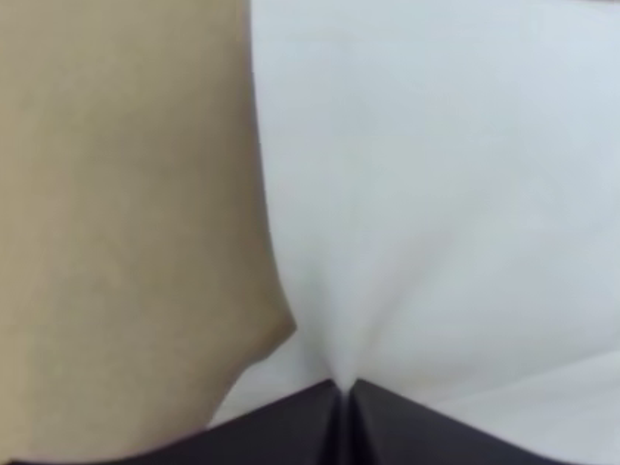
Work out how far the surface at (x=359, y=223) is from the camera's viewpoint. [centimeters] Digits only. 17.8
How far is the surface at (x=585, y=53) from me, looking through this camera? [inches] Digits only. 8.1
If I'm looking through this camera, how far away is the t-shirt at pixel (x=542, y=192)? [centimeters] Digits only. 19.3
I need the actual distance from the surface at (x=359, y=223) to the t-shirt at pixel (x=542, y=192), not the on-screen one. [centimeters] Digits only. 8.0
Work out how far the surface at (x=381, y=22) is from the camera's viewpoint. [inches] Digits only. 7.5
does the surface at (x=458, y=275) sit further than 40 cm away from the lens No.
